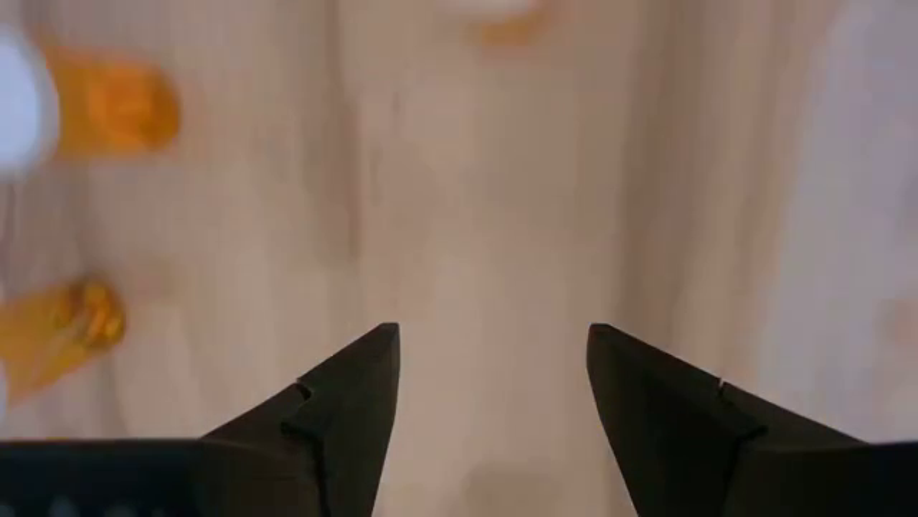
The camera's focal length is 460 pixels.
Do you know how far the fingertips are from the white cap at 30,115 in mm?
Answer:
149 mm
